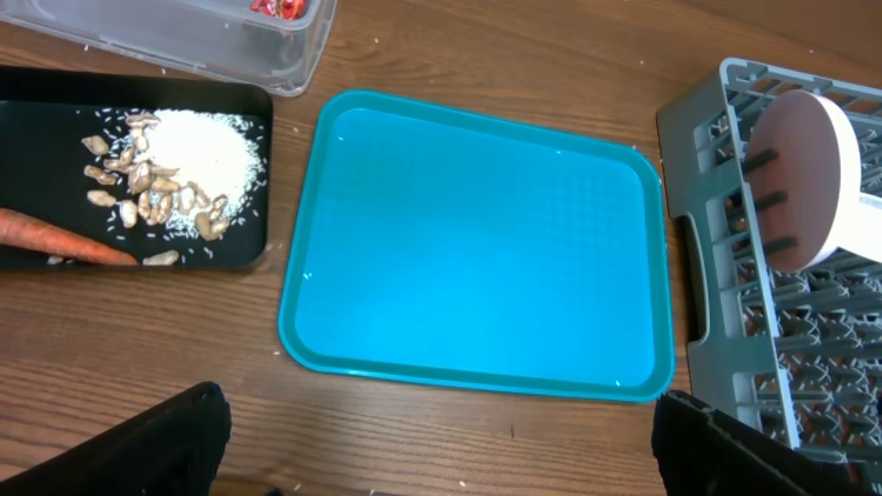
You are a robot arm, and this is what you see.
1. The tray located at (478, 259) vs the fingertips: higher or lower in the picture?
higher
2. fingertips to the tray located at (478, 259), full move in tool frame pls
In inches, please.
right: 1.5 inches, down: 5.9 inches and forward: 14.0 inches
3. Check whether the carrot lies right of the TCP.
nope
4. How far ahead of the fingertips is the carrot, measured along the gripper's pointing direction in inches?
10.4 inches
